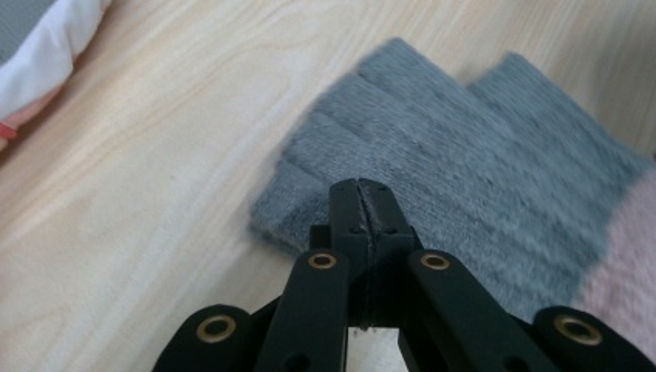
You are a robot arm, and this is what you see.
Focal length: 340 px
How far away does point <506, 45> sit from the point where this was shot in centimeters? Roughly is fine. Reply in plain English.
17 cm.
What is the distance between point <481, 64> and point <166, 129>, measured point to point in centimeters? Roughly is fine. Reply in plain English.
I'd say 15 cm.
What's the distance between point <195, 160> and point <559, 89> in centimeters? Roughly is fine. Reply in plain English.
Approximately 17 cm.
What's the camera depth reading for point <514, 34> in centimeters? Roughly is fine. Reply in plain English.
I'd estimate 17 cm.
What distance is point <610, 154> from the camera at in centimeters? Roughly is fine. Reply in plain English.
Close to 15 cm.
